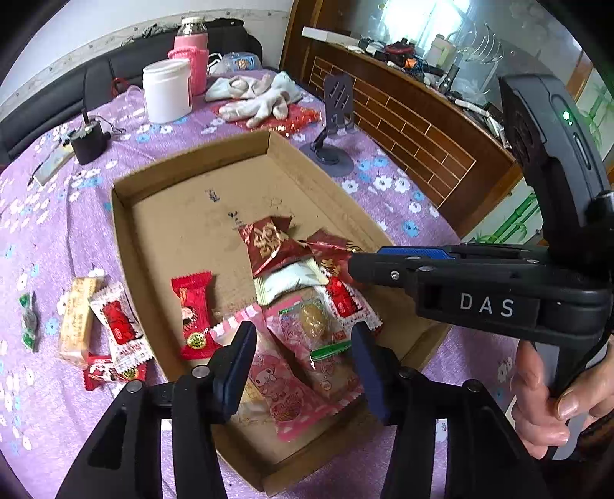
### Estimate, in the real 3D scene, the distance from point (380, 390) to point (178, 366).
14 centimeters

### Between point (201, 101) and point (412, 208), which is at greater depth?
Point (201, 101)

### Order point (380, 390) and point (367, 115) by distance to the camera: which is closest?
Point (380, 390)

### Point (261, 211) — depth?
24 centimeters

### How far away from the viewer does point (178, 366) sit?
14 centimeters

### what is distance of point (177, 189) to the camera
23 centimeters

